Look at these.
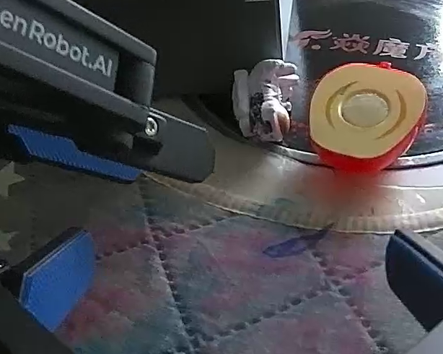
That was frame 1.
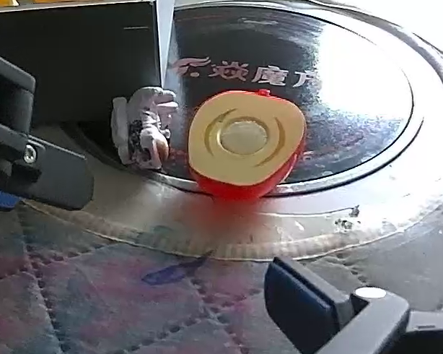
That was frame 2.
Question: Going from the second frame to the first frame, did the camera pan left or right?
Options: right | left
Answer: left

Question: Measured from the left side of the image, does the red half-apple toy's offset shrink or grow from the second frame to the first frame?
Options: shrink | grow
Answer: grow

